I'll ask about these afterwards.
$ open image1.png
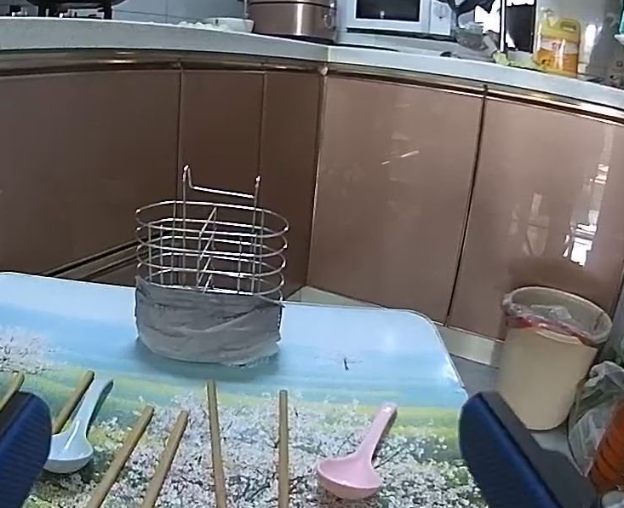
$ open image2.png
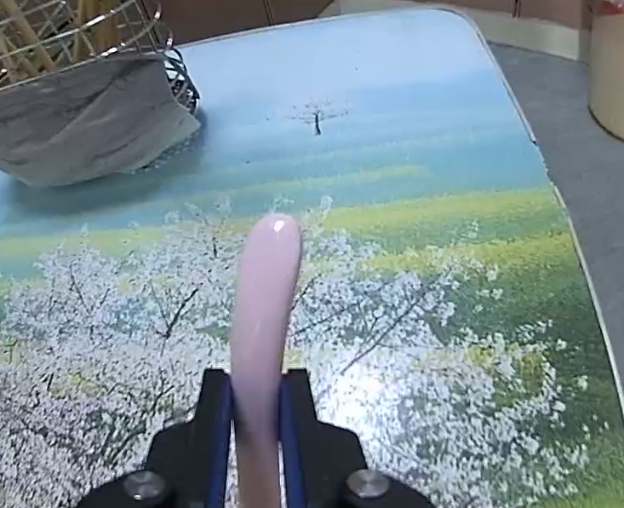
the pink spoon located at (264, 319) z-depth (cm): 10.1
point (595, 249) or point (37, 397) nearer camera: point (37, 397)
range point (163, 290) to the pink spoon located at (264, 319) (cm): 15.3
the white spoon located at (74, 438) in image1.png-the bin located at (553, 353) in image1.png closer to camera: white spoon
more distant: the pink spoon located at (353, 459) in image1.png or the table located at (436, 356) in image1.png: table
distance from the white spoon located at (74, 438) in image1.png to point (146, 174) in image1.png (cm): 59.1
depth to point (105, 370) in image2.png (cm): 21.8
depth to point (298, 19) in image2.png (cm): 107.7
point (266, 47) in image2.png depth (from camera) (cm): 36.4
